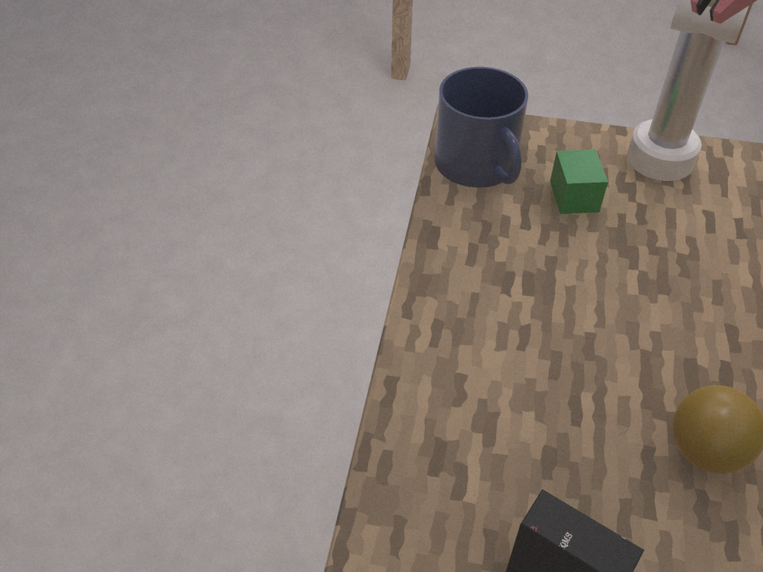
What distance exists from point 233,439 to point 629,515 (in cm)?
101.0

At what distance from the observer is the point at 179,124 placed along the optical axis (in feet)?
6.961

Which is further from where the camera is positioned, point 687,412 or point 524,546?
point 687,412

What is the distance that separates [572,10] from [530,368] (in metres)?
2.082

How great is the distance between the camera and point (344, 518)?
609 millimetres

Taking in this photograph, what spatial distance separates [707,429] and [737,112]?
182.1cm

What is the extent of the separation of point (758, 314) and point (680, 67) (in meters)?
0.245

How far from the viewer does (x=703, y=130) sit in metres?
2.123

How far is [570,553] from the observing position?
0.504m

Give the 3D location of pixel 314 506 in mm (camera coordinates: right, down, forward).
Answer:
(-116, 385, 1417)

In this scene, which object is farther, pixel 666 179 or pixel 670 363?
pixel 666 179

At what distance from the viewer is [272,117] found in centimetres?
214.6

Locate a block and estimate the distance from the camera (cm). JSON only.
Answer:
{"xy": [578, 181], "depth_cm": 80.0}

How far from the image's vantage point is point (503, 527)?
23.83 inches

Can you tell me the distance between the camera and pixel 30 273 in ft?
5.816

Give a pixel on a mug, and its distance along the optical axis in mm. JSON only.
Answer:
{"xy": [480, 138], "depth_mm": 806}

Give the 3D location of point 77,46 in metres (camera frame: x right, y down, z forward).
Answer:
(-0.882, -0.694, 2.359)

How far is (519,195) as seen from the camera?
2.778 feet
